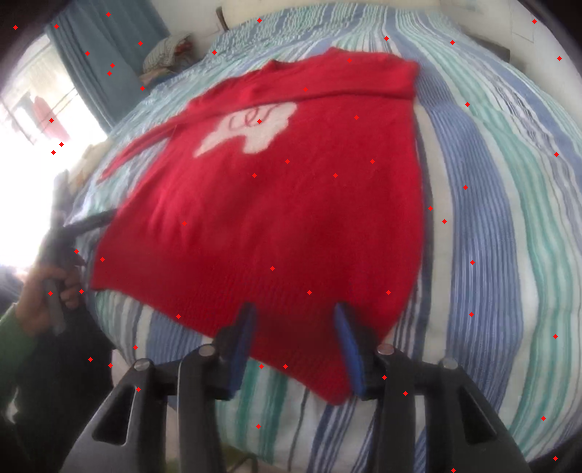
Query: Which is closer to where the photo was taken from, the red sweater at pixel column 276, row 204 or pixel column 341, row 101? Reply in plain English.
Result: It's the red sweater at pixel column 276, row 204.
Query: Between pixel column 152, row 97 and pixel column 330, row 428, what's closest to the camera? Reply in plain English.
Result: That would be pixel column 330, row 428.
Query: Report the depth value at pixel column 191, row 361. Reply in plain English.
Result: It's roughly 6.9 centimeters from the lens.
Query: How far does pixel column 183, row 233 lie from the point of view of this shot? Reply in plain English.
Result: It's about 16.9 centimeters away.
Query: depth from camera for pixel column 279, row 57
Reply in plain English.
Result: Estimated at 40.0 centimeters.
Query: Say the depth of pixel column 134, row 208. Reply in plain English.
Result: Looks like 22.6 centimeters.
